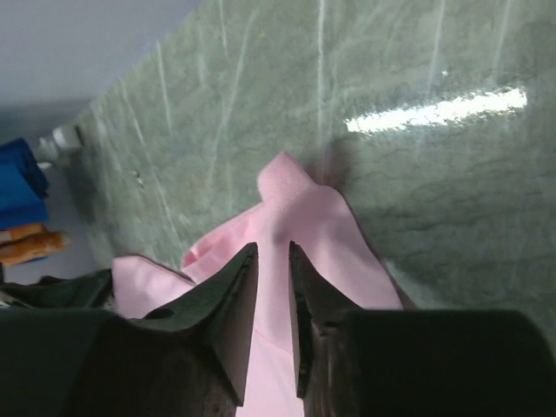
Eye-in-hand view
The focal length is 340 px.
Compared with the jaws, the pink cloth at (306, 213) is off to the right.
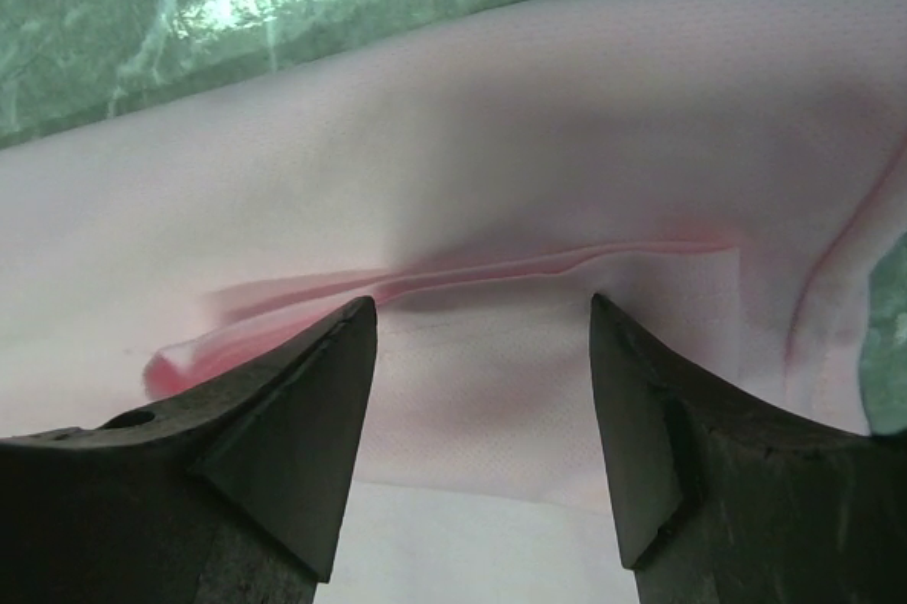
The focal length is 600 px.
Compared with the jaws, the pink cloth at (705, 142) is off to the right.
